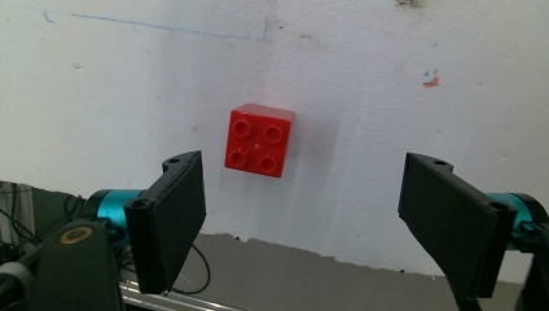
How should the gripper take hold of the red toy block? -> Center the block between the jaws and close them gently on two opposite flat sides.
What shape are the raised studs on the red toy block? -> Round, like short cylinders
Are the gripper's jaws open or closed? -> Open
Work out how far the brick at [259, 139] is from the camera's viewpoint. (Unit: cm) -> around 14.6 centimetres
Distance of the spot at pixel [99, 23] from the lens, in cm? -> around 17.8 centimetres
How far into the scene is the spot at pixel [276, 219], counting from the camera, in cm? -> around 20.0 centimetres
